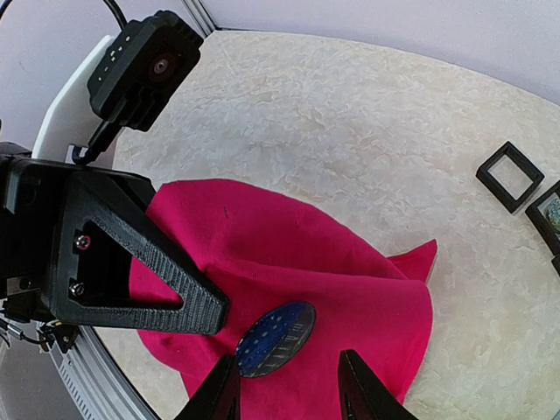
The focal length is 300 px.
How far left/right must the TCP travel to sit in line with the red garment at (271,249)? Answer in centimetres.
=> left: 0.5 centimetres
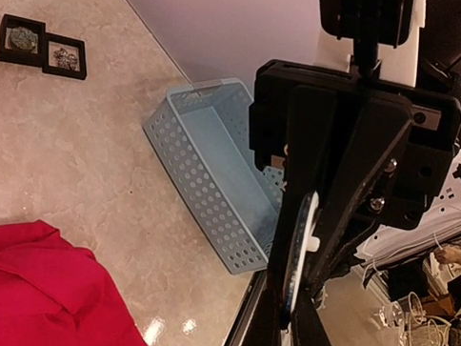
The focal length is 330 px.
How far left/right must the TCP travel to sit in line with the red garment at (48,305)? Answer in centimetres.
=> left: 18.4 centimetres
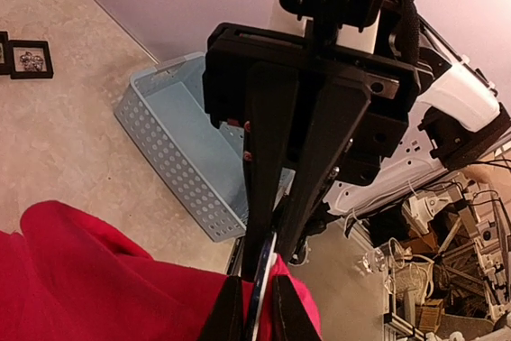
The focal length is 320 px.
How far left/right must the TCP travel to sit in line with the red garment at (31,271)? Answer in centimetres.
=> left: 22.1 centimetres
